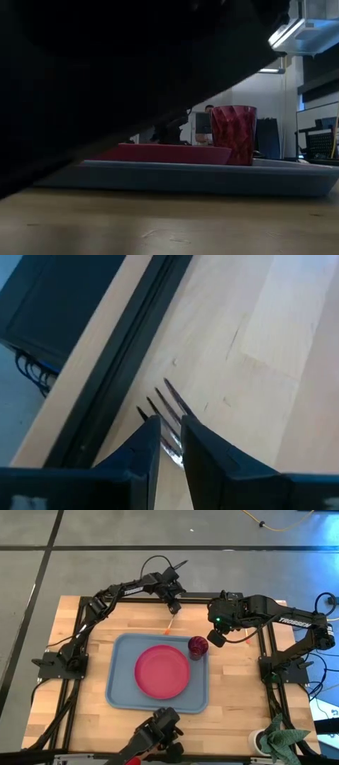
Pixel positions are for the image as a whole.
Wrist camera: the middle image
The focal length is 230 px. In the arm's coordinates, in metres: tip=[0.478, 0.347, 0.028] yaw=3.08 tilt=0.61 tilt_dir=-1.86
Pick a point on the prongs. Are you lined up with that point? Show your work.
Prongs: pixel (163, 399)
Spot straight below the gripper: (160, 428)
Gap right in the picture ≈ 0.002 m
Gap up in the picture ≈ 0.016 m
Picture right, in the arm's axes = (cos(yaw), sin(yaw)) = (cos(3.08), sin(3.08)) = (-0.998, 0.062)
Picture up, in the arm's axes = (-sin(yaw), cos(yaw)) = (-0.062, -0.998)
Move = gap right * picture right + gap up * picture up = 0.002 * (-0.998, 0.062) + 0.016 * (-0.062, -0.998) = (-0.003, -0.016) m
New position = tip + move = (0.478, 0.347) + (-0.003, -0.016) = (0.475, 0.331) m
Length of the move = sqrt((-0.003)^2 + (-0.016)^2) = 0.016 m
Lined up (within 0.02 m)? 0.016 < 0.02, so yes
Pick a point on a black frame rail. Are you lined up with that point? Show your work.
Black frame rail: pixel (125, 347)
Spot straight below the gripper: (160, 428)
Gap right in the picture ≈ -0.021 m
Gap up in the picture ≈ 0.039 m
Picture right, in the arm's axes = (cos(yaw), sin(yaw)) = (cos(3.08), sin(3.08)) = (-0.998, 0.062)
Picture up, in the arm's axes = (-sin(yaw), cos(yaw)) = (-0.062, -0.998)
Move = gap right * picture right + gap up * picture up = -0.021 * (-0.998, 0.062) + 0.039 * (-0.062, -0.998) = (0.019, -0.040) m
New position = tip + move = (0.478, 0.347) + (0.019, -0.040) = (0.497, 0.307) m
Length of the move = sqrt(0.019^2 + (-0.040)^2) = 0.044 m
Lined up (within 0.02 m)? 0.044 >= 0.02, so no
